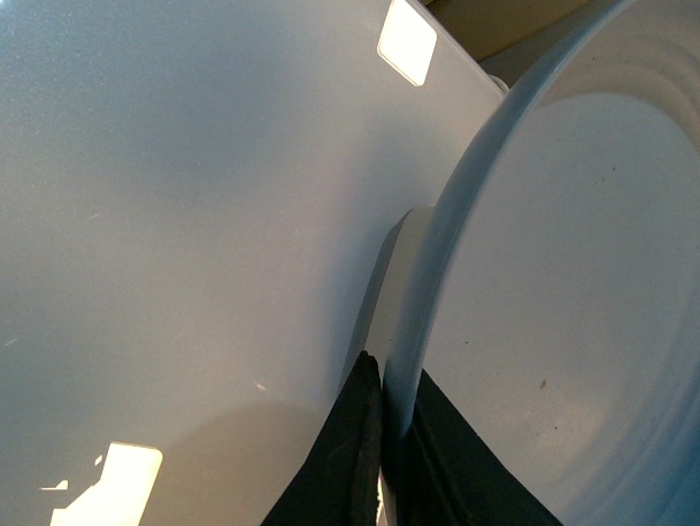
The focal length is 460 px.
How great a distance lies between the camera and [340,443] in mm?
71

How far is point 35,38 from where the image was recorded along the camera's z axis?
0.303 meters

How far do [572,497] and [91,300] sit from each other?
0.311m

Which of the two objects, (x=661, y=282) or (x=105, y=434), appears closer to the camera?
(x=661, y=282)

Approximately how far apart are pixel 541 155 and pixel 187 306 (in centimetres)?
30.5

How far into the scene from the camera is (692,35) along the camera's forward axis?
13.1 centimetres

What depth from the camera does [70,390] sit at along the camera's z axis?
0.309 meters

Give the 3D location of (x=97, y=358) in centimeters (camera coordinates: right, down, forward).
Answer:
(-18.0, 6.8, 32.0)

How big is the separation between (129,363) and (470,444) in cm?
32.1

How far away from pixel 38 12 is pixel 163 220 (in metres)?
0.158

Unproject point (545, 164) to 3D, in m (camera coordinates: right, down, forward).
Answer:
(0.053, -0.027, 0.126)

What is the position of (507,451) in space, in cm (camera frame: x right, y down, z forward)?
(5.0, 5.9, 14.4)

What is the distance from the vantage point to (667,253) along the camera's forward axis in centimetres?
16.9

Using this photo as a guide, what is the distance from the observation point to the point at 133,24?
1.123 ft

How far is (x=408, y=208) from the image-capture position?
0.515 metres

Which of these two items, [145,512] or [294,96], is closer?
[145,512]

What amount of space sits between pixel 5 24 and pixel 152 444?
30.4 cm

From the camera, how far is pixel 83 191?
318 mm

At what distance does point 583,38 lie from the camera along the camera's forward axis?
0.089 meters

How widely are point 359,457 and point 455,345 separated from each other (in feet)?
0.191

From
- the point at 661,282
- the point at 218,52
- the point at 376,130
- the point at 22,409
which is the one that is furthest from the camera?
the point at 376,130

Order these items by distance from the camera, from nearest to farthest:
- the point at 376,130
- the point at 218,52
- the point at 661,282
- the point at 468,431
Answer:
1. the point at 468,431
2. the point at 661,282
3. the point at 218,52
4. the point at 376,130

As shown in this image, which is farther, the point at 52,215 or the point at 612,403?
the point at 52,215
